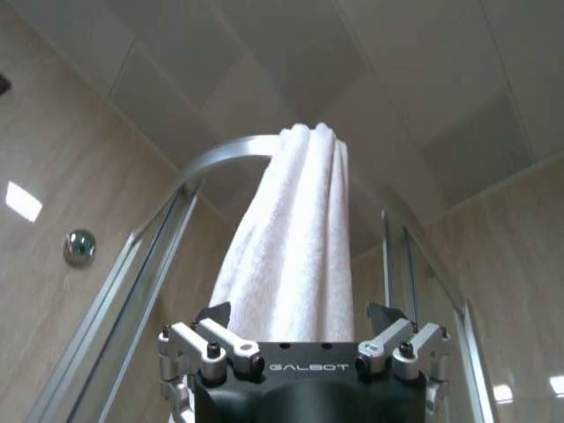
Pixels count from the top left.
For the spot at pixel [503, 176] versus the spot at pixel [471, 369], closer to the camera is the spot at pixel [471, 369].
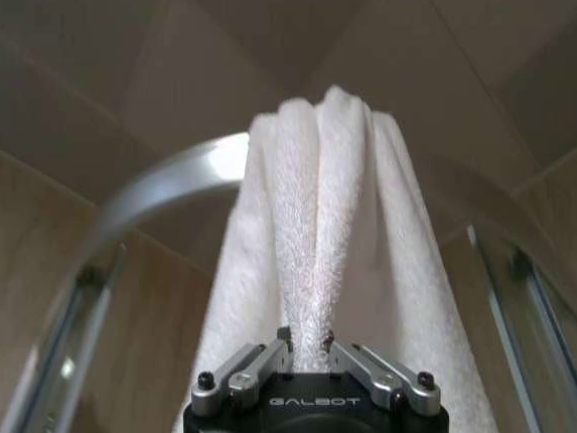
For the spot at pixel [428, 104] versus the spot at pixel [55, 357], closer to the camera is the spot at pixel [55, 357].
